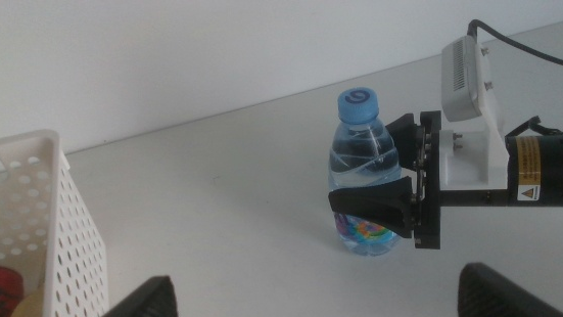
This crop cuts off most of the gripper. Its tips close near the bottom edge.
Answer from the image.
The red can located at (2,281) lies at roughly 15.8 inches from the camera.
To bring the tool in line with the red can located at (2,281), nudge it left.
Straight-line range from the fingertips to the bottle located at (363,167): 10.3 inches.
